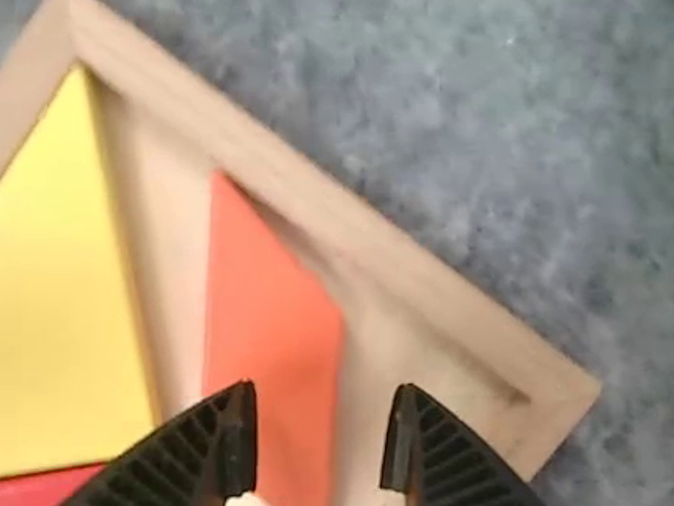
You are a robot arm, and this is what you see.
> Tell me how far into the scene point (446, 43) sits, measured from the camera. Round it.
approximately 0.14 meters
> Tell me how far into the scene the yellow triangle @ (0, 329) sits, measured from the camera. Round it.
approximately 0.13 meters
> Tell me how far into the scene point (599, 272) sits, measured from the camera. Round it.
approximately 0.15 meters
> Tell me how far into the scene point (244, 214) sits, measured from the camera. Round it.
approximately 0.13 meters
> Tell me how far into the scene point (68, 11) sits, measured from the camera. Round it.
approximately 0.12 meters
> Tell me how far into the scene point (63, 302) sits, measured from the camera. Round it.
approximately 0.13 meters
